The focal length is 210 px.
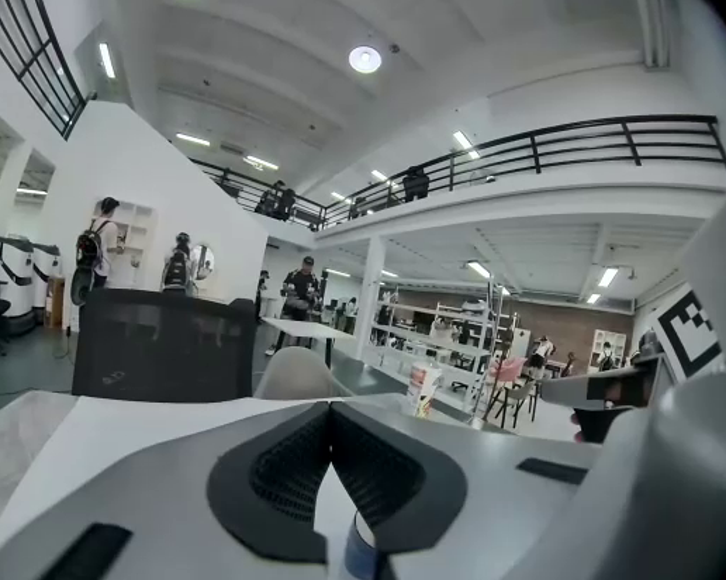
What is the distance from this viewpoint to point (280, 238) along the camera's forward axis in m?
4.76

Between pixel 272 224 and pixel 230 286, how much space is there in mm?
2229

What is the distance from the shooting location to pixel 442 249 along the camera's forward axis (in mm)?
4131

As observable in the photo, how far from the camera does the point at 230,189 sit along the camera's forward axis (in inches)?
161.21

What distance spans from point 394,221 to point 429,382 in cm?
336.6

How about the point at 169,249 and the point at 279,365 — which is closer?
the point at 279,365

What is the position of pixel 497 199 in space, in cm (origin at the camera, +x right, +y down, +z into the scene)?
(163.1, -108.6, 231.8)

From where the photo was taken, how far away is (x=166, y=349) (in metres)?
0.37

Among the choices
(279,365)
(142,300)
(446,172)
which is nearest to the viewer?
(142,300)

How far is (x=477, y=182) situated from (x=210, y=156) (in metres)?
6.66

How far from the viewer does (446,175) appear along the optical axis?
3.17 metres

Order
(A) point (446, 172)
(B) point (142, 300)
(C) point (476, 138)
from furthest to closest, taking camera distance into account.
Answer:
(C) point (476, 138), (A) point (446, 172), (B) point (142, 300)

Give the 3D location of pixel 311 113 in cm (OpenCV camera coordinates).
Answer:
(-112.1, -444.3, 437.2)

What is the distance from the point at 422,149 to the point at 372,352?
4.80 metres

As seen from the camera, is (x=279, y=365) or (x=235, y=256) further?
(x=235, y=256)

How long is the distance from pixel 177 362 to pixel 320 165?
21.601 feet

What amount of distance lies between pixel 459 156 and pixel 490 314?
2.49 metres

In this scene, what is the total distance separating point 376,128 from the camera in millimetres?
4449

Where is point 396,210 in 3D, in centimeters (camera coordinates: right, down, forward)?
(56.7, -132.5, 347.6)

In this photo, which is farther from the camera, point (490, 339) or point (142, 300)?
point (490, 339)

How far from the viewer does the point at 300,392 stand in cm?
79.3

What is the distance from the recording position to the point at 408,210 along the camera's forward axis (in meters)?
3.27

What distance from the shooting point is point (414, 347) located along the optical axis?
4062mm
